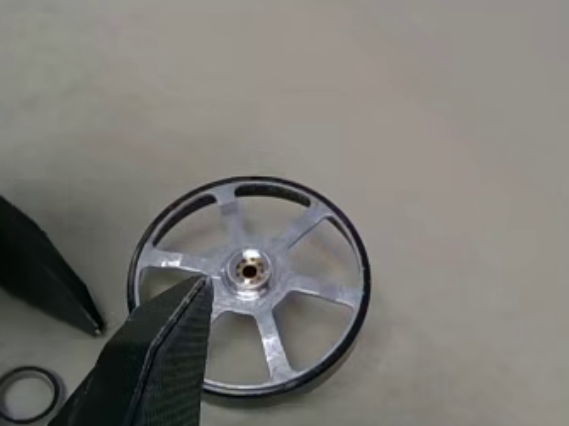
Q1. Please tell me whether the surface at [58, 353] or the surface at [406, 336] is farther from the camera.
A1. the surface at [406, 336]

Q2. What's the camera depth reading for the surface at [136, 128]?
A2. approximately 30 cm

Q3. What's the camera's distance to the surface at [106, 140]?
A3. approximately 29 cm

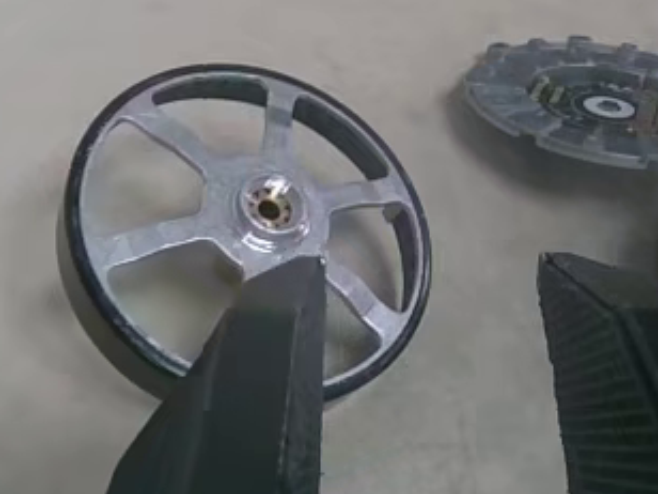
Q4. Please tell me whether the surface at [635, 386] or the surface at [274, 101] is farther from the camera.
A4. the surface at [274, 101]

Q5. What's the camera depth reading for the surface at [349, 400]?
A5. approximately 18 cm

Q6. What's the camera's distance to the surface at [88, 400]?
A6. approximately 17 cm

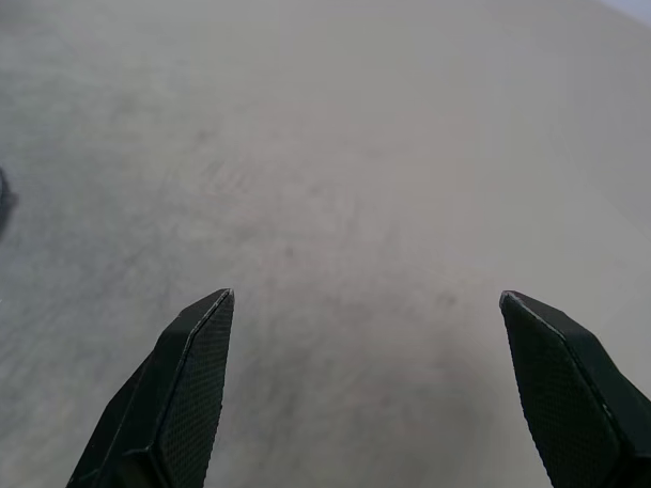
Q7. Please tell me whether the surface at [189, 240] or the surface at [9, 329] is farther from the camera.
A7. the surface at [189, 240]

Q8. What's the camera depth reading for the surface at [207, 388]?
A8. approximately 8 cm

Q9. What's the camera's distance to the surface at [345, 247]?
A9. approximately 20 cm

